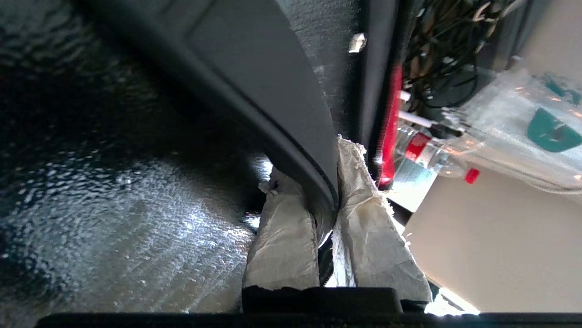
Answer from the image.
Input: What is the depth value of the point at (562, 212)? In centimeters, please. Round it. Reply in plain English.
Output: Approximately 53 centimeters.
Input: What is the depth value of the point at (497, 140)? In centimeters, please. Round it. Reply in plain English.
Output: Approximately 46 centimeters.
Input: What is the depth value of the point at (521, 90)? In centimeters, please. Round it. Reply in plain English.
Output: Approximately 45 centimeters.
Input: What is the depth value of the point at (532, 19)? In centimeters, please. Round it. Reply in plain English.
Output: Approximately 63 centimeters.
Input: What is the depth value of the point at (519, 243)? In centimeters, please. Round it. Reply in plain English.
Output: Approximately 57 centimeters.
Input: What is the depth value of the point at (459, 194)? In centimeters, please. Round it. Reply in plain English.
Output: Approximately 64 centimeters.
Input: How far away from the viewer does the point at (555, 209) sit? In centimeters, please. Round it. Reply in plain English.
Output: I'd estimate 53 centimeters.
